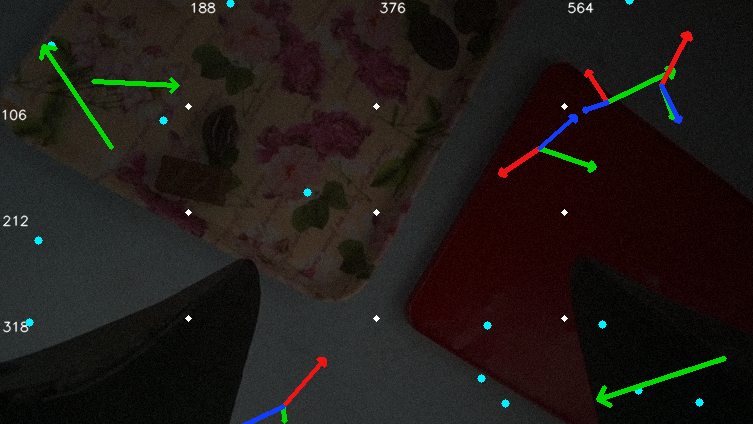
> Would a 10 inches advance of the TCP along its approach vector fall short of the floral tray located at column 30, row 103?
no
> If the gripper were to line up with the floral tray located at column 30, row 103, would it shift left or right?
left
